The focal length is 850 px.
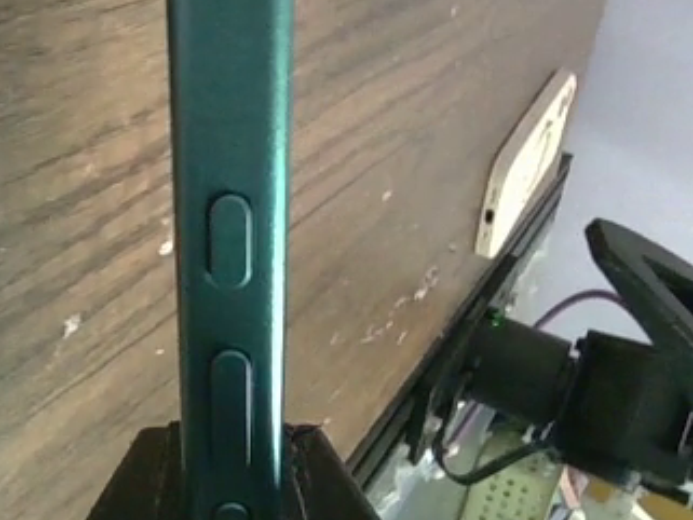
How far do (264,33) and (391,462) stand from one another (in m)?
0.491

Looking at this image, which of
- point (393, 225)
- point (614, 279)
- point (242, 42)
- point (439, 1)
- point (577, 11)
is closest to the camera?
point (242, 42)

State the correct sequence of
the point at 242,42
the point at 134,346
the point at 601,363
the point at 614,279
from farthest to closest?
the point at 601,363 > the point at 614,279 > the point at 134,346 > the point at 242,42

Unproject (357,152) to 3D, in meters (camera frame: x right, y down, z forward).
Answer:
(0.003, -0.037, 0.293)

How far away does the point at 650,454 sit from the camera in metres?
0.543

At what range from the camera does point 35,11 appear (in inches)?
5.03

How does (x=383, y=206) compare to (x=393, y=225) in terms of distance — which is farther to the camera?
(x=393, y=225)

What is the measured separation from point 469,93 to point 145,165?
26.0 centimetres

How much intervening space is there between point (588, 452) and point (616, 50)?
0.395 m

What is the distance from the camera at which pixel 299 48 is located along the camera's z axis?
0.222 metres

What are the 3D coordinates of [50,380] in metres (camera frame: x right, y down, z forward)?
(-0.061, 0.025, 0.171)

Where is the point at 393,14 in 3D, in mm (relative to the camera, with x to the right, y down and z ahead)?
(16, -82, 279)

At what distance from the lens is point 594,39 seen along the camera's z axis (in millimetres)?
739

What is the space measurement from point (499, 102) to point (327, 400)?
0.206 m

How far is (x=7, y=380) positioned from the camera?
0.514ft

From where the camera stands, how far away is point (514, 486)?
0.952 metres

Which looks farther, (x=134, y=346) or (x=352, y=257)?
(x=352, y=257)

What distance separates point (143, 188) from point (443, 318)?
0.380 m

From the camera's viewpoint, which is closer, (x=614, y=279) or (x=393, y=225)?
(x=614, y=279)

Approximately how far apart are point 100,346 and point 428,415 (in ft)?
1.264

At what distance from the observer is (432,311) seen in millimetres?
504

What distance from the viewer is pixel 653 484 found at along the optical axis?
0.562 meters

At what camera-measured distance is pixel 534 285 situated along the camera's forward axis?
0.882 m
